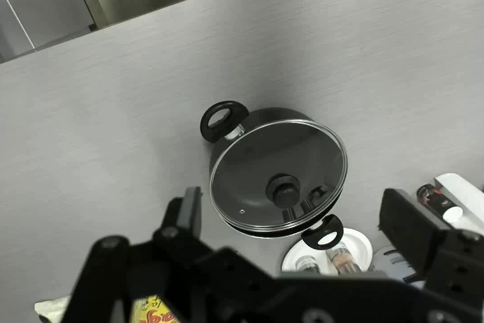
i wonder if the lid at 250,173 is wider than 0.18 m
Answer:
yes
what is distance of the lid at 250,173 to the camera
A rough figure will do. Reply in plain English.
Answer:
The range from the camera to the lid at 250,173 is 57 cm.
